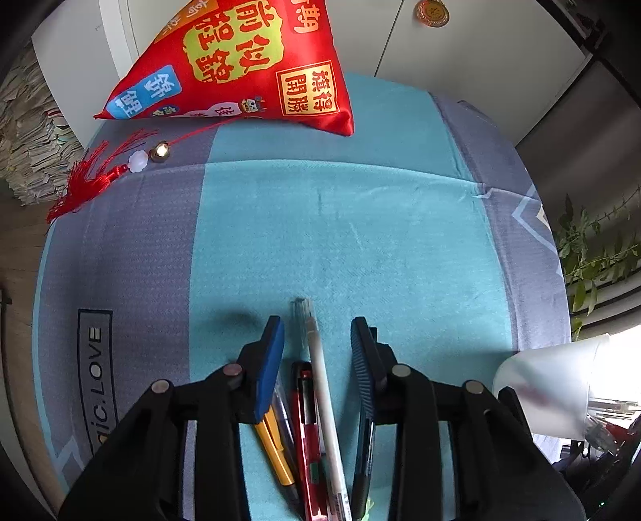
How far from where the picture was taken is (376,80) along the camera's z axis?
0.247 metres

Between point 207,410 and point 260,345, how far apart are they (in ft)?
0.132

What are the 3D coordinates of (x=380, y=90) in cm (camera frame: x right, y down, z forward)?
(7.0, -20.6, 23.8)

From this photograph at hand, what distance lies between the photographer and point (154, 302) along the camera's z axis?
0.128 m

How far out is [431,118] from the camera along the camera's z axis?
23.6cm

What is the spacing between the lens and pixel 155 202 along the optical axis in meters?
0.148

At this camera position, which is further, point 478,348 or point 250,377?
point 478,348

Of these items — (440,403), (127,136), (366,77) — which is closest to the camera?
(440,403)

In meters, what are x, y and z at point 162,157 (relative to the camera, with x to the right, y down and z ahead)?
(-0.130, -0.085, 0.156)

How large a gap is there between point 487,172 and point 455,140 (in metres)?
0.052

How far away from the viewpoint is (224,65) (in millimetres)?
108

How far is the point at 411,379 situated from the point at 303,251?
4.16 inches

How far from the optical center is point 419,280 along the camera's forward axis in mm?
163

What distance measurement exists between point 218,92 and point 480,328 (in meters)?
0.257

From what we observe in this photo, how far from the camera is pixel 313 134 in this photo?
19.1cm

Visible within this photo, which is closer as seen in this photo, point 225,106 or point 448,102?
point 225,106

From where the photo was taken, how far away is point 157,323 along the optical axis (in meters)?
0.125

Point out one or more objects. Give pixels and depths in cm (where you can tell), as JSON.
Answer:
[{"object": "red satin pillow", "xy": [240, 64], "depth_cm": 11.2}, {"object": "white cabinet", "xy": [461, 60]}]
